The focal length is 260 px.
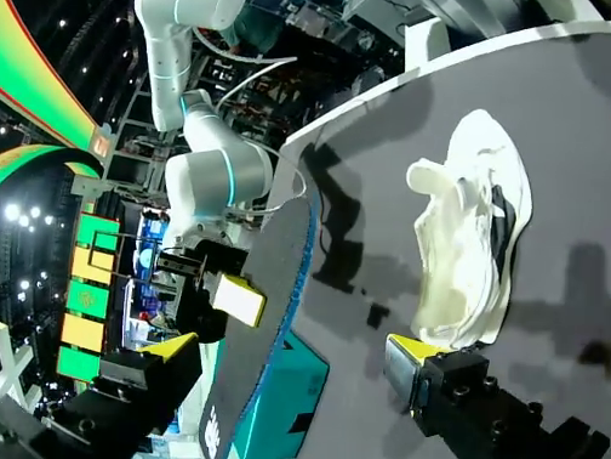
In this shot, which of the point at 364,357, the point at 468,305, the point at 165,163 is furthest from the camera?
the point at 165,163

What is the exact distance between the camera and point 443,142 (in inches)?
14.17

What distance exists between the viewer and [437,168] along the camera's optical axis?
18.0 centimetres

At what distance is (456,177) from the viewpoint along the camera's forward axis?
16.8cm

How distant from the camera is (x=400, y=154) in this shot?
44.2 cm

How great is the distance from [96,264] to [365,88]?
3.123 metres

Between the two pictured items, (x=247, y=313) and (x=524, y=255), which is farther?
(x=524, y=255)

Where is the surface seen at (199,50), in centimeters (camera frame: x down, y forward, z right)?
(-182.8, 196.5, -105.4)

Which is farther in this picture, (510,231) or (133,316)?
(133,316)

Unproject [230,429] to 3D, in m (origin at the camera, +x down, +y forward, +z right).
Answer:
(0.131, 0.126, -0.050)

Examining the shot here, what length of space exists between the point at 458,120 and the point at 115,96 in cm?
710.2

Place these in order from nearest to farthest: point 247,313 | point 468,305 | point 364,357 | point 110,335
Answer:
point 247,313, point 468,305, point 364,357, point 110,335

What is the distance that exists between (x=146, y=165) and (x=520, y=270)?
242.8 centimetres

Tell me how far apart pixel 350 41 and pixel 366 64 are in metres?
0.264

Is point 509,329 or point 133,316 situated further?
point 133,316

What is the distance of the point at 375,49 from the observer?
1733 millimetres

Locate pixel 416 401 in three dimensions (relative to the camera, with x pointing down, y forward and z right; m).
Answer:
(0.060, 0.070, 0.040)

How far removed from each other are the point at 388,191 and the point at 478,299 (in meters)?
0.292

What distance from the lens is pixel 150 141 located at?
1.863 m

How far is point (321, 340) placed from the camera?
0.508m

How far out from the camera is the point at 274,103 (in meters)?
2.666

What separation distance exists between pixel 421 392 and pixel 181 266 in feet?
0.687

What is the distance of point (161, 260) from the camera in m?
0.201
